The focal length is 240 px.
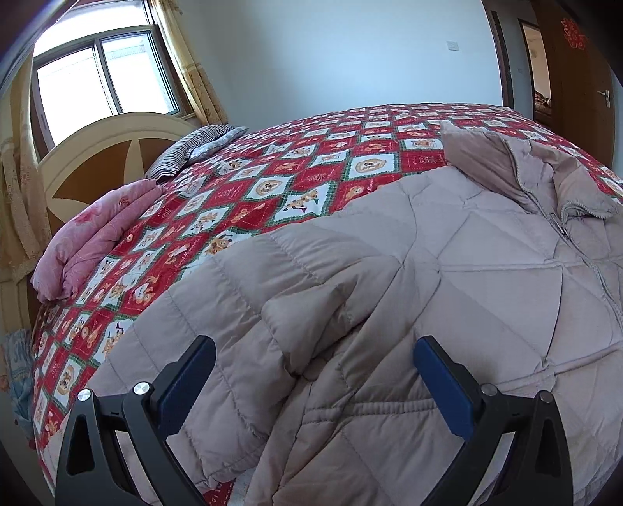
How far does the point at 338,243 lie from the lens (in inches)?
6.96

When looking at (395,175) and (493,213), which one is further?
(395,175)

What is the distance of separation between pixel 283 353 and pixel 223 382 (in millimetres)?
49

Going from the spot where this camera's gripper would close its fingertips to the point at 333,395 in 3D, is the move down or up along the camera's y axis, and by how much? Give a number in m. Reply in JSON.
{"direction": "down", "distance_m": 0.024}

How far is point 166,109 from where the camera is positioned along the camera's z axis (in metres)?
1.279

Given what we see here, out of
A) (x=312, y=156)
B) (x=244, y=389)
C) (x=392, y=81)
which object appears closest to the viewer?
(x=244, y=389)

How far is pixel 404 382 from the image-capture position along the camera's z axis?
0.096 metres

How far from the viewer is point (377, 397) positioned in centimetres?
9.5

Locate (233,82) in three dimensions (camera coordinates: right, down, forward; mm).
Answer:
(-778, -1794, 1707)

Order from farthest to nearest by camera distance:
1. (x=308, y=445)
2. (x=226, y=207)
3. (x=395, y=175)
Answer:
(x=226, y=207) → (x=395, y=175) → (x=308, y=445)

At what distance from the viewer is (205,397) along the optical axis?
12.8cm

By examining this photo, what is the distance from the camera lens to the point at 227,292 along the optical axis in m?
0.170

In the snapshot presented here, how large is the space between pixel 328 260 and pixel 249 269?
6.0cm

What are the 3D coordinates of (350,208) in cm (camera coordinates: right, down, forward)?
(3.6, -6.1, 23.6)

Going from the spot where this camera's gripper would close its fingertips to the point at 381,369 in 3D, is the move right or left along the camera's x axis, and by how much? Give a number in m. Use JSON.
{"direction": "right", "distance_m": 0.032}

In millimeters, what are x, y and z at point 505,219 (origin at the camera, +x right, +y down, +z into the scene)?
(181, -46, 170)

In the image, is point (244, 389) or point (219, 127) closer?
point (244, 389)

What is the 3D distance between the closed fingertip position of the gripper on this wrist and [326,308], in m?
0.014

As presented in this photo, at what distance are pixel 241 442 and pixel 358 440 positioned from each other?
67 mm

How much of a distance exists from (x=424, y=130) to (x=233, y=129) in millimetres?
1245

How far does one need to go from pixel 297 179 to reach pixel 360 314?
1.177 ft

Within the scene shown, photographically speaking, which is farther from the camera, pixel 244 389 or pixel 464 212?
pixel 464 212

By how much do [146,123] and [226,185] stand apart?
1.190 m

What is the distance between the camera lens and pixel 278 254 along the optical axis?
0.181m

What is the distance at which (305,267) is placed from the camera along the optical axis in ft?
0.545

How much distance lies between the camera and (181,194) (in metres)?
0.542

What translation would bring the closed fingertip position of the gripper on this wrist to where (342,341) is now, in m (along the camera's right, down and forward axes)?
(0.015, 0.004, -0.007)
